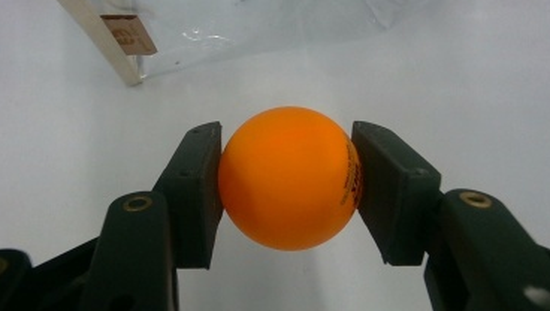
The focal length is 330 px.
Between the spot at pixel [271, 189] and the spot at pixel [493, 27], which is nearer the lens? The spot at pixel [271, 189].
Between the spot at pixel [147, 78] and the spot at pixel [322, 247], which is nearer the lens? The spot at pixel [322, 247].
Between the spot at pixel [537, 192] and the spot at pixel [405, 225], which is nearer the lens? The spot at pixel [405, 225].
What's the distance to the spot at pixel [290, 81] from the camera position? Around 20.1 centimetres.
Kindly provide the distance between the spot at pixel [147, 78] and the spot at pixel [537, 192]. Around 23.7 centimetres.
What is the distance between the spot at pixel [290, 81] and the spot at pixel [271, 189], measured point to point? Around 12.9 centimetres.
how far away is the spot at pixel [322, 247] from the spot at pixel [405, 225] Around 10.5 centimetres.
